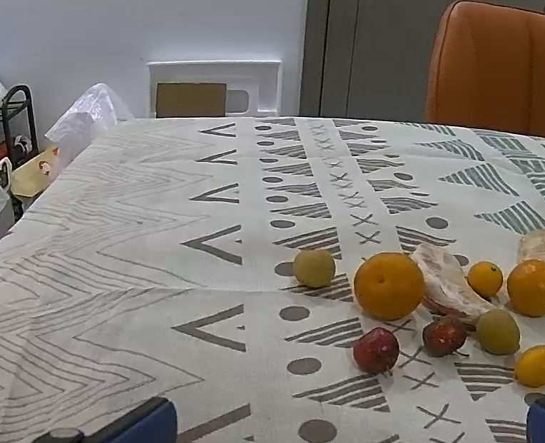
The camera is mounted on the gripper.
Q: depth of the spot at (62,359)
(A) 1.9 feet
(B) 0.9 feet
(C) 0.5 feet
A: (B)
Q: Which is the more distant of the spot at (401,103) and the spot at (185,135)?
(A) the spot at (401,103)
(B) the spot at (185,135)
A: (A)
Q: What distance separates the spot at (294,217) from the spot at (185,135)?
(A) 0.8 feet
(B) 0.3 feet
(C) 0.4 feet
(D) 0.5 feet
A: (A)
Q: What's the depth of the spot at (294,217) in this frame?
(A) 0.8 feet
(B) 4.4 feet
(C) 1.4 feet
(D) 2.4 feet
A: (C)
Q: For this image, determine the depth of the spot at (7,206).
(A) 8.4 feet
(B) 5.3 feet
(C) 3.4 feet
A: (B)
